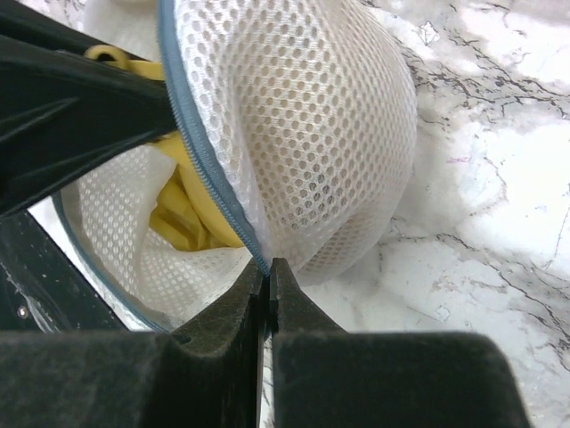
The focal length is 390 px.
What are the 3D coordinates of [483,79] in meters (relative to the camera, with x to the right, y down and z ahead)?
(0.095, -0.064, 0.183)

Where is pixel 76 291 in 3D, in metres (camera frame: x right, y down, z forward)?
(-0.177, 0.065, 0.325)

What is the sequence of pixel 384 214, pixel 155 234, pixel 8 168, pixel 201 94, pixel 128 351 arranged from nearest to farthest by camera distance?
pixel 128 351 < pixel 201 94 < pixel 8 168 < pixel 384 214 < pixel 155 234

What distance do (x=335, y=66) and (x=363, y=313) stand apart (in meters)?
0.138

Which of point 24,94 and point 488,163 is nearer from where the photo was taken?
point 24,94

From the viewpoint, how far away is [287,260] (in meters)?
0.133

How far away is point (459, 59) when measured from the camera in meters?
0.188

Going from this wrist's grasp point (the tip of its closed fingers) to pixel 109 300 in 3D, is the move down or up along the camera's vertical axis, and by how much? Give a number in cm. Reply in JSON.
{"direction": "down", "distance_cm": 4.9}

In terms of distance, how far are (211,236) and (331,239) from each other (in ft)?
0.291

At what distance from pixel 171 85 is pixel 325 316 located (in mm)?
77

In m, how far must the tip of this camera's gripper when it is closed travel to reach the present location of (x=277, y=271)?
0.028

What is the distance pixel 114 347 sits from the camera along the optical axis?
0.109ft

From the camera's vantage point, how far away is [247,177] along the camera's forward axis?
115 mm

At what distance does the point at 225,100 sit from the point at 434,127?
0.125m

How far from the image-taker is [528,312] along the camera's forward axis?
0.177 m

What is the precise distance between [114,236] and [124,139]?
0.067 meters

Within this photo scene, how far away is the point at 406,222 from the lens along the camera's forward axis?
201mm

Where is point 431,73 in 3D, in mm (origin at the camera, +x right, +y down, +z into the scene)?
(74, -71, 194)

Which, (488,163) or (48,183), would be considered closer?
(48,183)

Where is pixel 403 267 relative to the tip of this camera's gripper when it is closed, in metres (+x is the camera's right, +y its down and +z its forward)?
(0.068, 0.009, 0.054)

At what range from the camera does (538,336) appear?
0.176m

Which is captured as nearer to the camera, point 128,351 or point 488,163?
point 128,351

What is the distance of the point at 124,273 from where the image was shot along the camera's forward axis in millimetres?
185

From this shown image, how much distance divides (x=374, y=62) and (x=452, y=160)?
7.7cm

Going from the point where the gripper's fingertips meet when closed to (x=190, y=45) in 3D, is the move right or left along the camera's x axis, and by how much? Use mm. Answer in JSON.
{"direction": "left", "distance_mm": 20}

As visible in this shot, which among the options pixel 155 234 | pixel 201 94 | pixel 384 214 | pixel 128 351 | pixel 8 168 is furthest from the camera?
pixel 155 234

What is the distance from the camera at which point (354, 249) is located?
16.4 centimetres
